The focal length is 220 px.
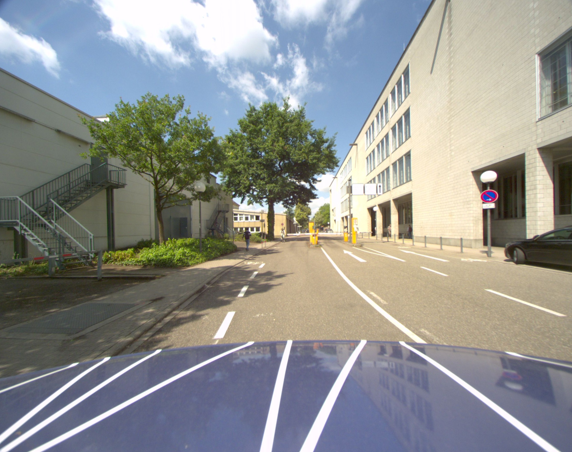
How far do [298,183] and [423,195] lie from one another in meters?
17.4

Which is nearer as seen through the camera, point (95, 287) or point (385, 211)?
point (95, 287)

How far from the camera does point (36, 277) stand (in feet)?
24.6

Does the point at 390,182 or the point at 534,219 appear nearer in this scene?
the point at 534,219

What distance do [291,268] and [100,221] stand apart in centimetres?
1165

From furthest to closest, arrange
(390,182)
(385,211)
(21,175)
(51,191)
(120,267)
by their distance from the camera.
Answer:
(385,211) → (390,182) → (51,191) → (21,175) → (120,267)

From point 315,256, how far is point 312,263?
7.48ft

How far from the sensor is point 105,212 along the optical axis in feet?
43.1

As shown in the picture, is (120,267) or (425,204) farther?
(425,204)

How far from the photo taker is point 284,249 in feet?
57.3

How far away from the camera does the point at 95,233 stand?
494 inches

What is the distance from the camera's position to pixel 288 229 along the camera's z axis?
55.7 meters

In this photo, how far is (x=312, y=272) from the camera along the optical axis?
8388 mm

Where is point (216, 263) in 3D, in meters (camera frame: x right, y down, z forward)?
(-3.36, 1.85, 10.66)

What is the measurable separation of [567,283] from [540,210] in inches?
208

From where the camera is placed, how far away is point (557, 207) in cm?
1131

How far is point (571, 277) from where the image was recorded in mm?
6484

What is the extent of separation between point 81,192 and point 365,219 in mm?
35855

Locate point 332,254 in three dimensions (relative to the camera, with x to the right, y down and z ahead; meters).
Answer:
(2.91, 1.79, 13.41)

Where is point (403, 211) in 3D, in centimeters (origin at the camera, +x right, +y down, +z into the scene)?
(1952, -238, 3576)

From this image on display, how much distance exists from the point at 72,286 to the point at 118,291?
1819 millimetres

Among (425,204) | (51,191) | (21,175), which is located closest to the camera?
(21,175)

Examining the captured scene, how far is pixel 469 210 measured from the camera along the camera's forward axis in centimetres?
1355
